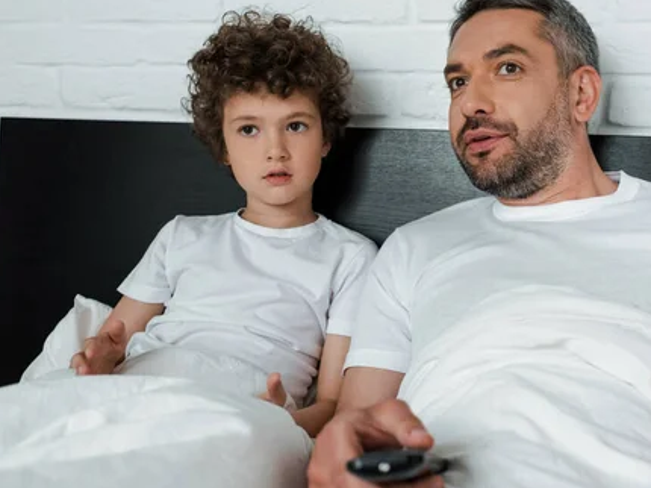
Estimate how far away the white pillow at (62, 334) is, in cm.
179.0
